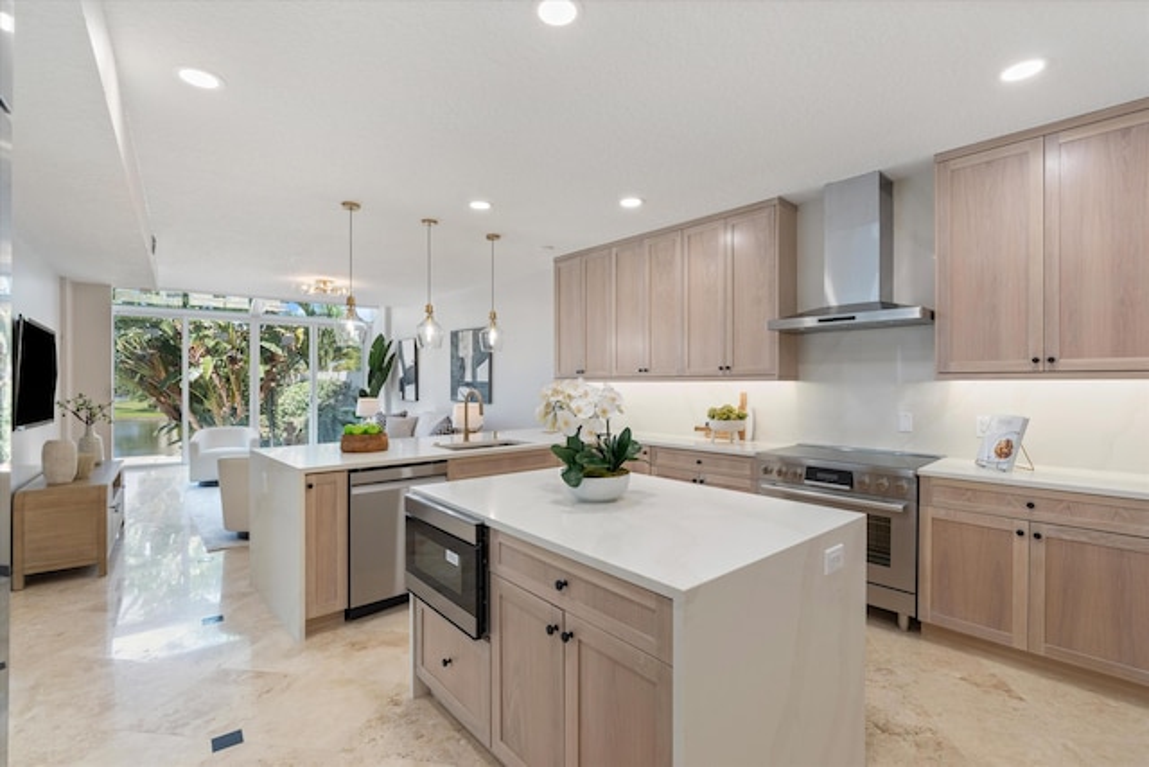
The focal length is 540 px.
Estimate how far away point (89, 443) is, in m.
4.297
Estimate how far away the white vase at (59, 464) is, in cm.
368.9
